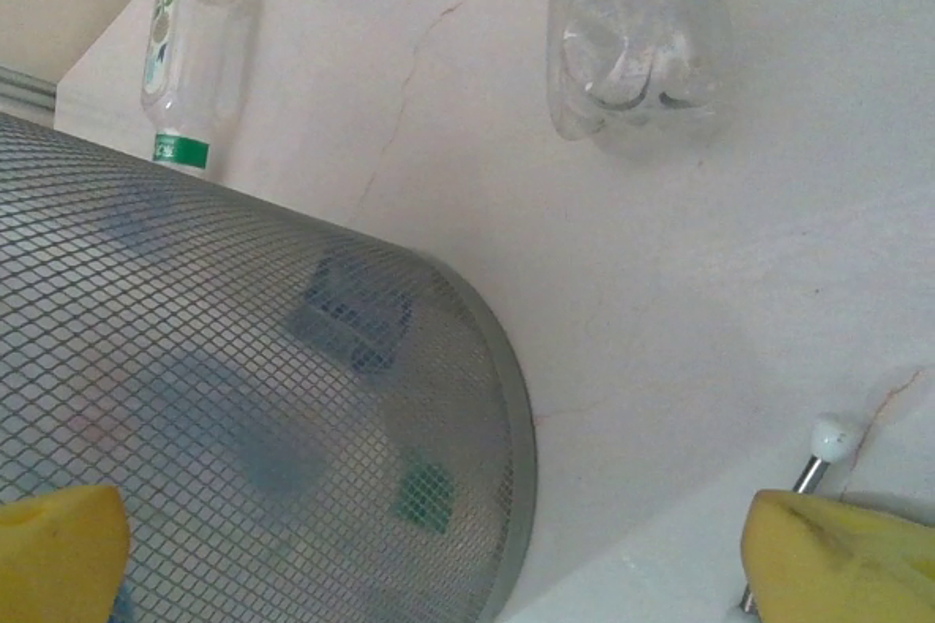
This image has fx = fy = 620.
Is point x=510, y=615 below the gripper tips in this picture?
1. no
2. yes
2.
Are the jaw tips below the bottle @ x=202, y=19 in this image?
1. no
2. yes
2.
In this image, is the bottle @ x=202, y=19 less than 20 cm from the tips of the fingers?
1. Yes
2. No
2.
